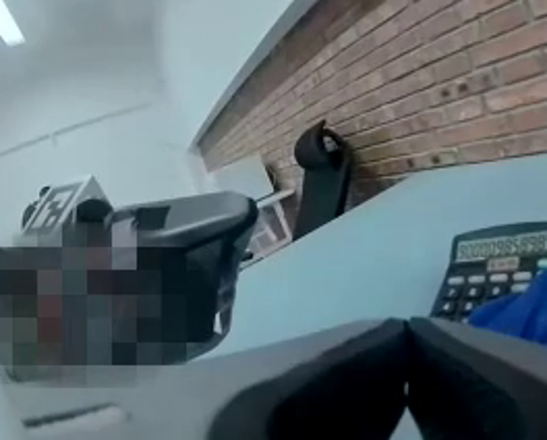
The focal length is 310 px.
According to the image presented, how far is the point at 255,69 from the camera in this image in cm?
170.5

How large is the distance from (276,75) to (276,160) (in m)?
0.548

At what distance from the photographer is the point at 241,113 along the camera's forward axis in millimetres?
2191

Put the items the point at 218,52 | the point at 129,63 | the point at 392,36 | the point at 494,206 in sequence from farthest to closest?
the point at 129,63
the point at 218,52
the point at 392,36
the point at 494,206

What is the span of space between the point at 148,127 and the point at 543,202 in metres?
4.037

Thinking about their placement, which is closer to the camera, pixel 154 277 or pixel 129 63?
pixel 154 277

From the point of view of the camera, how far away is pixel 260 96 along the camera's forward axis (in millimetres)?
1810

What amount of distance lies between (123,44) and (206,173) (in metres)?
1.872

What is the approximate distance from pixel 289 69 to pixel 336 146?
1.593 feet

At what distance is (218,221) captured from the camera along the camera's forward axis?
0.246 metres

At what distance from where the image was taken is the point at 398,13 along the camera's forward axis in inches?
28.43

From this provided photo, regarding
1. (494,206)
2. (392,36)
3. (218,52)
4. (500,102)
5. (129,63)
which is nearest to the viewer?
(494,206)

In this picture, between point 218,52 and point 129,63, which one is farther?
point 129,63

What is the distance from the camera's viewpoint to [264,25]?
1165mm

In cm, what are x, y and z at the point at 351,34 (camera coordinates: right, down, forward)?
(22.4, -62.5, 93.5)

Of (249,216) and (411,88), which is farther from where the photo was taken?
(411,88)

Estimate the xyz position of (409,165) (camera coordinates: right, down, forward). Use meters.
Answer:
(0.431, -0.174, 0.946)

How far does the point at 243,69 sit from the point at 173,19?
55.12 inches

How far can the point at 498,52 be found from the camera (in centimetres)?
51.4

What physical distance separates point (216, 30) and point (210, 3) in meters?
0.163

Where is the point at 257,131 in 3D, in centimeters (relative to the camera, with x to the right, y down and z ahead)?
(-11.5, -55.0, 203.0)

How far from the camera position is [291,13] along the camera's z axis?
1033 millimetres

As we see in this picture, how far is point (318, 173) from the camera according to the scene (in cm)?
123.7
